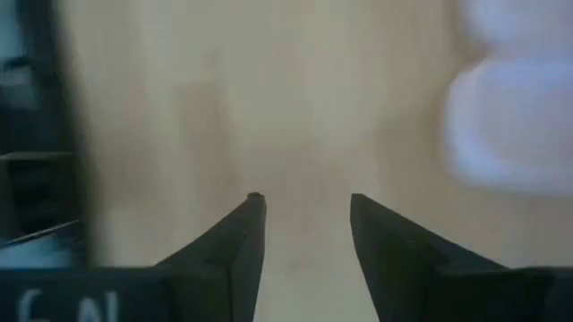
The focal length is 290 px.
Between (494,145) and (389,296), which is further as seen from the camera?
(494,145)

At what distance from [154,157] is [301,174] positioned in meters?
0.096

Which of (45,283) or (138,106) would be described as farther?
(138,106)

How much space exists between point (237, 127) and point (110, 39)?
100mm

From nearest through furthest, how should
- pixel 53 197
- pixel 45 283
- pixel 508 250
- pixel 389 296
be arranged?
pixel 45 283
pixel 389 296
pixel 53 197
pixel 508 250

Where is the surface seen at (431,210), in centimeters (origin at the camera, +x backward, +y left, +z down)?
(-19.4, -9.6, 3.4)

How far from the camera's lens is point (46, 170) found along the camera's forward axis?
0.166 m

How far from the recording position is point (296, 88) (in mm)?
189

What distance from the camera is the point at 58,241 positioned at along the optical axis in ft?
0.602

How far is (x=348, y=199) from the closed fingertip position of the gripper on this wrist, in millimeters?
89

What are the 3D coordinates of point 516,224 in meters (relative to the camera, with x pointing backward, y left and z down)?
(-0.195, -0.154, 0.044)

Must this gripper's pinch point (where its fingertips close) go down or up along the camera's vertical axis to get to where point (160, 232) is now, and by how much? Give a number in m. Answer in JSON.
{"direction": "down", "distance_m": 0.029}

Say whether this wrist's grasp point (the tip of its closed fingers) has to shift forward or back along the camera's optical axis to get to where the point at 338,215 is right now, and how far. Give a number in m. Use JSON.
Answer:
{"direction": "forward", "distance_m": 0.084}

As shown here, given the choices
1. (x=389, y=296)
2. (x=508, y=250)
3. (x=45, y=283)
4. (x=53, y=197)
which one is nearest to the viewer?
(x=45, y=283)

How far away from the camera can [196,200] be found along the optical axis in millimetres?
191

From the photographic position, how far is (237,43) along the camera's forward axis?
188mm

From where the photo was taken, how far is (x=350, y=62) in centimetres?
18.9

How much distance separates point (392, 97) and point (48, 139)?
0.217 meters

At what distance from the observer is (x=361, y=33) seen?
0.189m

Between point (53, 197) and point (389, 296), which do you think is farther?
point (53, 197)

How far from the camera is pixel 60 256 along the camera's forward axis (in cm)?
18.5

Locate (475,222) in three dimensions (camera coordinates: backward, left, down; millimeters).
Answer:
(-194, -127, 42)

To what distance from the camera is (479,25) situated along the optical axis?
0.183 metres

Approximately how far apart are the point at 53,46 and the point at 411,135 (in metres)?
0.238

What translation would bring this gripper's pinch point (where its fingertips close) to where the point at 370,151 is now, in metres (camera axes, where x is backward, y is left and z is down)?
(-0.083, -0.044, -0.024)

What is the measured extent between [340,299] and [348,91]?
0.138 metres
